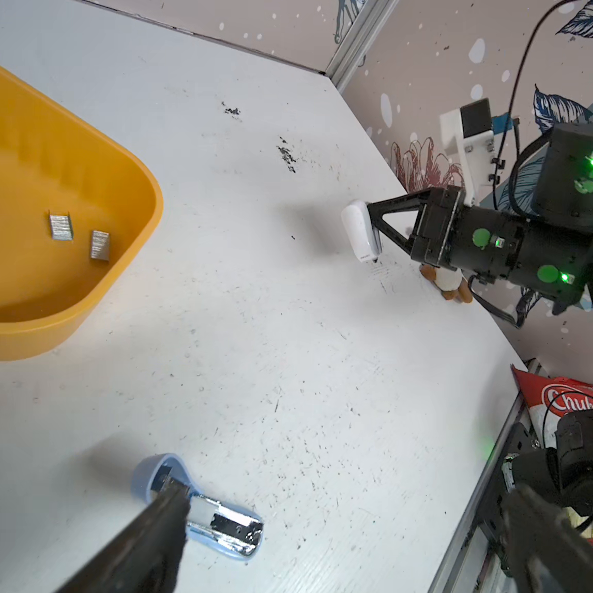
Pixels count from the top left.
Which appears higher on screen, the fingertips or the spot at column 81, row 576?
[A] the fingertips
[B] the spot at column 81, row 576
A

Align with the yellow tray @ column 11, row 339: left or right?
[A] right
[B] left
B

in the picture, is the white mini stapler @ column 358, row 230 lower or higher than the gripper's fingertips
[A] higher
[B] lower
A

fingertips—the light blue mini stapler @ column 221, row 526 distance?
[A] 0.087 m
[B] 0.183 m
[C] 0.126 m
B

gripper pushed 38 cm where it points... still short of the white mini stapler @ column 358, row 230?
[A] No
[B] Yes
A

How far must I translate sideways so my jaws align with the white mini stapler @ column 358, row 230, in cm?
1.8 cm right.

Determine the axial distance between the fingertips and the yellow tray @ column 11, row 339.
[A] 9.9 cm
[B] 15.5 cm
A

